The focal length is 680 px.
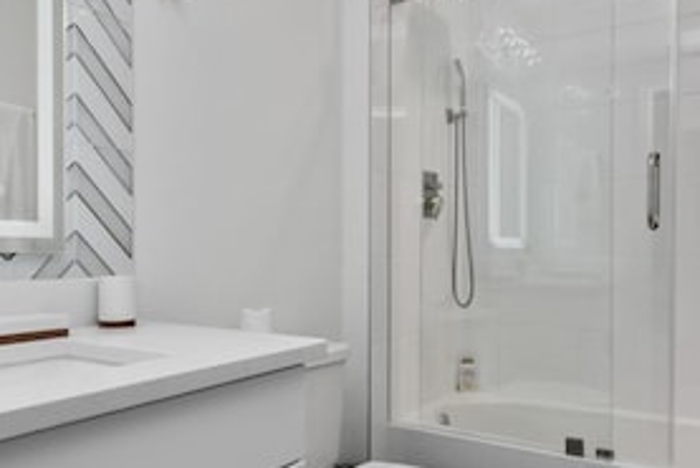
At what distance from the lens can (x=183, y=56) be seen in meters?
1.66

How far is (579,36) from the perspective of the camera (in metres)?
2.30

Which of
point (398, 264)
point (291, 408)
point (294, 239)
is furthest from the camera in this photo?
point (398, 264)

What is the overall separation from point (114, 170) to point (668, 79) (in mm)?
1751

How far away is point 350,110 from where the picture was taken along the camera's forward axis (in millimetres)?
2308

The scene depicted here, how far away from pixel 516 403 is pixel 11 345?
1.71m

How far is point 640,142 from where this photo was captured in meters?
2.25

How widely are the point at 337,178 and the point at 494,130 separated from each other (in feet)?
2.02

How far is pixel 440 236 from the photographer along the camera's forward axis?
98.7 inches

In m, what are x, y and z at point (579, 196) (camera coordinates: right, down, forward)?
(0.77, -0.13, 2.32)

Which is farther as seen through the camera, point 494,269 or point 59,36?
point 494,269

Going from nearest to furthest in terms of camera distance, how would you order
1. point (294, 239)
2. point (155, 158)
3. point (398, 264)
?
point (155, 158) → point (294, 239) → point (398, 264)

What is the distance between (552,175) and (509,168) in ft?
0.50

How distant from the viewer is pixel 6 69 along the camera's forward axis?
1315mm

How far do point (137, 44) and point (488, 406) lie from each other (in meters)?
1.66

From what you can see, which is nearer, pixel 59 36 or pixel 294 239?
pixel 59 36

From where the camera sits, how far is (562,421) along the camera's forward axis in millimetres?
2203

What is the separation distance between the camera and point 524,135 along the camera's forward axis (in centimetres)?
242

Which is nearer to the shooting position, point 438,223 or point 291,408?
point 291,408

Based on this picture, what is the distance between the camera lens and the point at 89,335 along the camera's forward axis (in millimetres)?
1284

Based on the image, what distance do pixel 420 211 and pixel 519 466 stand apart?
3.04 ft

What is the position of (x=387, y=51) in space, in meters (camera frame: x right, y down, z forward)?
(0.13, -0.63, 2.37)

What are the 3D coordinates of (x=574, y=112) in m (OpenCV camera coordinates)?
(0.75, -0.41, 2.33)
